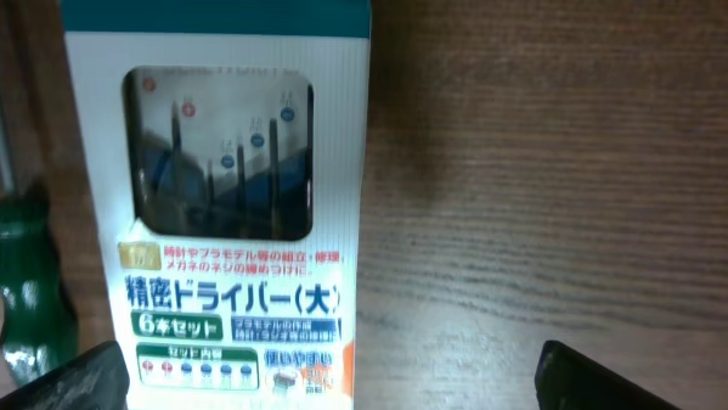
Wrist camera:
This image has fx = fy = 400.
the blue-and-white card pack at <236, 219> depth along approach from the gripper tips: 3 centimeters
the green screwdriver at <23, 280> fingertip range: 10 centimeters
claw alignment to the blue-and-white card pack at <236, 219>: 3 centimeters left and 2 centimeters up
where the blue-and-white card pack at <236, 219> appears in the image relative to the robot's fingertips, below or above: above
